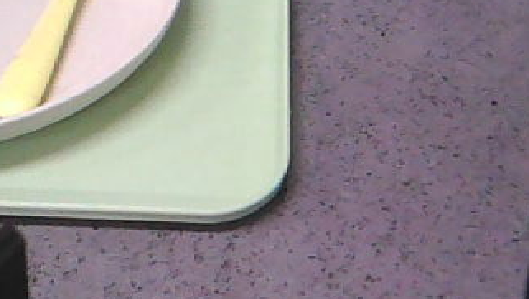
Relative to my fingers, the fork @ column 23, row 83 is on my left.
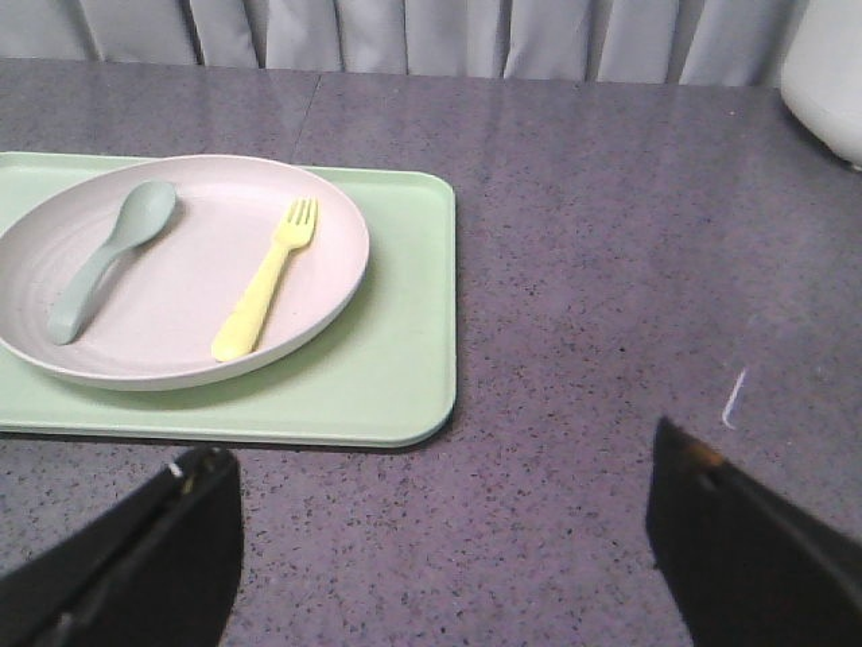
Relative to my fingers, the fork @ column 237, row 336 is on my left.
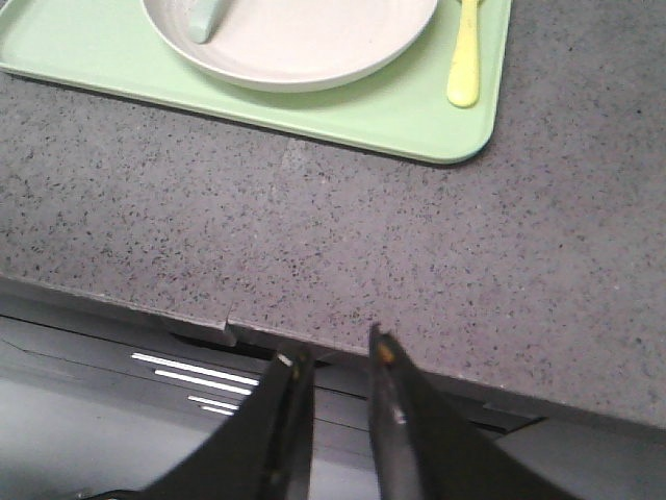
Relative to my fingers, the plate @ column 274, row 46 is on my left.
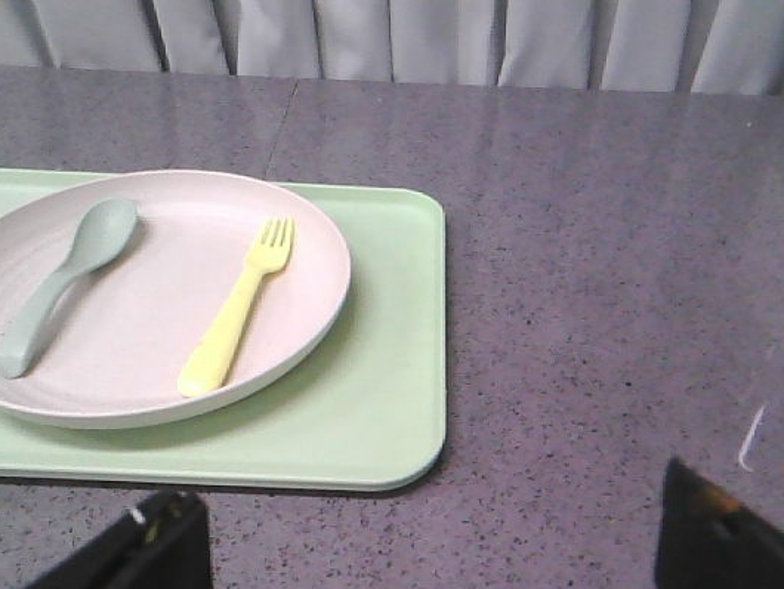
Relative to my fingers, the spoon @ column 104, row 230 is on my left.
